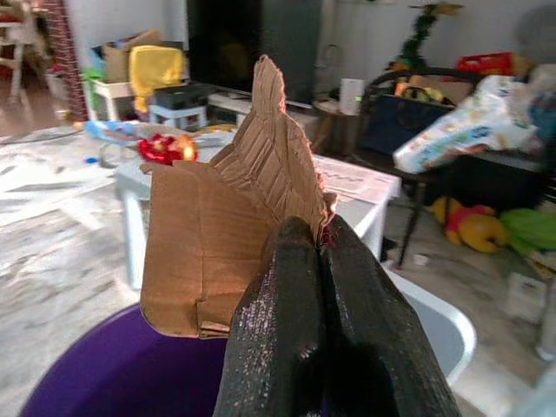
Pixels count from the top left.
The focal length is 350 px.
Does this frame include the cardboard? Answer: yes
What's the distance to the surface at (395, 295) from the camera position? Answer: roughly 6.5 centimeters
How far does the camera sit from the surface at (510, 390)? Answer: roughly 95.9 centimeters
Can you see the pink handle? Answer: no
